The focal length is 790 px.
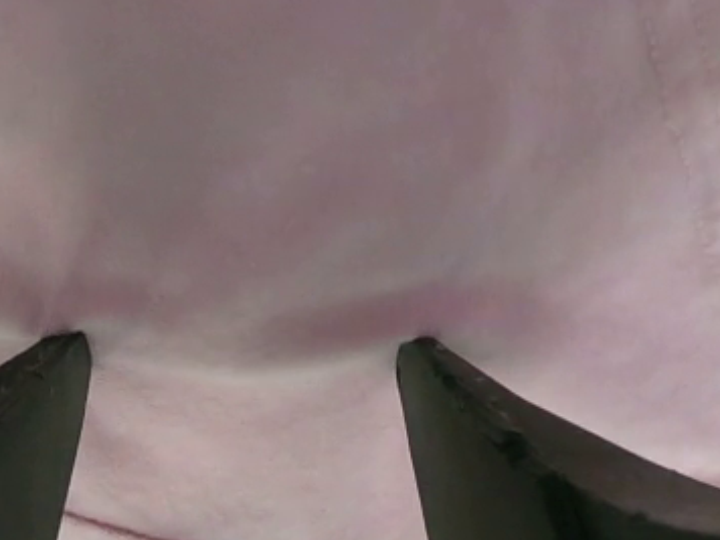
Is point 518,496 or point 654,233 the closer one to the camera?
point 518,496

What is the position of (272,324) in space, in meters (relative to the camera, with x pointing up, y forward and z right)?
(-0.010, 0.138, -0.016)

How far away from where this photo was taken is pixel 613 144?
13.3cm

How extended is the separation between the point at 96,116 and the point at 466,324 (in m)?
0.07

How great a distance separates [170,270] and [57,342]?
22mm

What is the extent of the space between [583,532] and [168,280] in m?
0.08

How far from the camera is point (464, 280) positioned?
142 millimetres

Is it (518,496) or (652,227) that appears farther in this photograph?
(652,227)

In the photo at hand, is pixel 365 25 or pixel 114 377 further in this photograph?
pixel 114 377

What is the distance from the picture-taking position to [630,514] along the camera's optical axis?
0.219 ft

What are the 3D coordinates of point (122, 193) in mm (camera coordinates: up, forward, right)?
(12, 122, -38)

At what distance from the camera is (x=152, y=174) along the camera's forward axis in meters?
0.12

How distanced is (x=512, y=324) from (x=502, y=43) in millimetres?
53

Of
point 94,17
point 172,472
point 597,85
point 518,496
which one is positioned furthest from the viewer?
point 172,472

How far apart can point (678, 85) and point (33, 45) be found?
99 mm

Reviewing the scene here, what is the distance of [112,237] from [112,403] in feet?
0.13

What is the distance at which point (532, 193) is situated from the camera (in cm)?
13.4

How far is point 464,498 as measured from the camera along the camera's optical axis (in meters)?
0.11

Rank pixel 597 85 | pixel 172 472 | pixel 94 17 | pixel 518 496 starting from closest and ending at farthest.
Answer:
pixel 518 496
pixel 94 17
pixel 597 85
pixel 172 472

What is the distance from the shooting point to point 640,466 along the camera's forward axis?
0.09 metres

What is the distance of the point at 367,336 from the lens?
5.74 inches

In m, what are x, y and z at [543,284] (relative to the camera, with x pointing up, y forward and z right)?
(-0.002, 0.146, 0.032)

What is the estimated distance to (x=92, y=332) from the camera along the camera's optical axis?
13.5cm
